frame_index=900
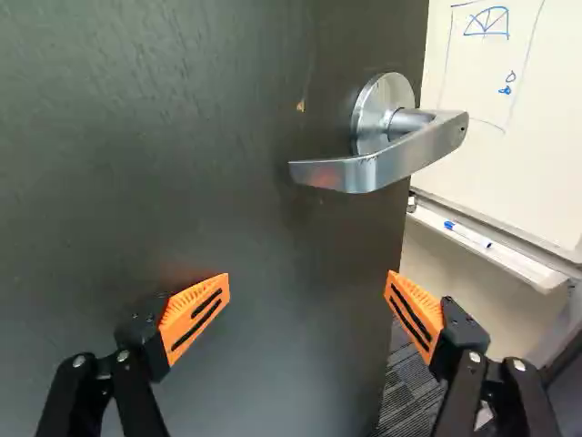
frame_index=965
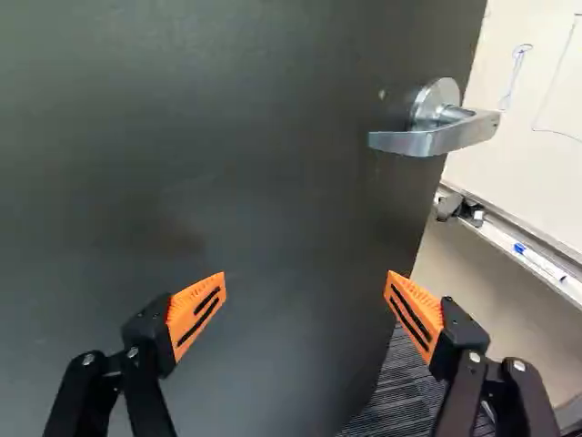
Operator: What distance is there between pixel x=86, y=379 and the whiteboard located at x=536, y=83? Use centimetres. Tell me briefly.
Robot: Pixel x=86, y=379 and the whiteboard located at x=536, y=83 are 84.9 centimetres apart.
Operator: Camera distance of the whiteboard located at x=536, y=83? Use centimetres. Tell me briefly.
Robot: The distance between the lens and the whiteboard located at x=536, y=83 is 47.9 centimetres.
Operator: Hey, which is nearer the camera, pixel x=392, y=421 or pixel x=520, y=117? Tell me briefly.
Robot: Of pixel x=392, y=421 and pixel x=520, y=117, nearest the camera position is pixel x=520, y=117.
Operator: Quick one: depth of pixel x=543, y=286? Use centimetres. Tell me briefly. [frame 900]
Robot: Pixel x=543, y=286 appears at a camera distance of 41.6 centimetres.
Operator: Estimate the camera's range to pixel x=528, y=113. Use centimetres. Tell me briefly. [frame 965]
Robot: Pixel x=528, y=113 is at a depth of 50.5 centimetres.
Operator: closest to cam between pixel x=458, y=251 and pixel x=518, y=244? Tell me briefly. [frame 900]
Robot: In the comparison between pixel x=458, y=251 and pixel x=518, y=244, the closer to the camera is pixel x=518, y=244.
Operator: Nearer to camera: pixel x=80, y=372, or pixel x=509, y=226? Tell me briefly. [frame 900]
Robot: Between pixel x=80, y=372 and pixel x=509, y=226, the one closer to the camera is pixel x=80, y=372.
